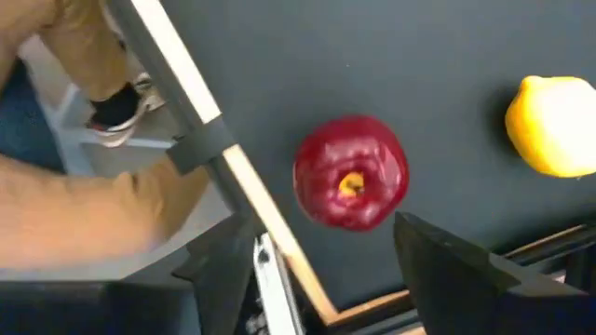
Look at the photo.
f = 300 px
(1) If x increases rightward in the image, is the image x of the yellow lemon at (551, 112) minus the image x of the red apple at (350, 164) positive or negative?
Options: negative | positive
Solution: positive
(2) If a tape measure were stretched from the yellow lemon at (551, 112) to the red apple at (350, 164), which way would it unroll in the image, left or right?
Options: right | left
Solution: left
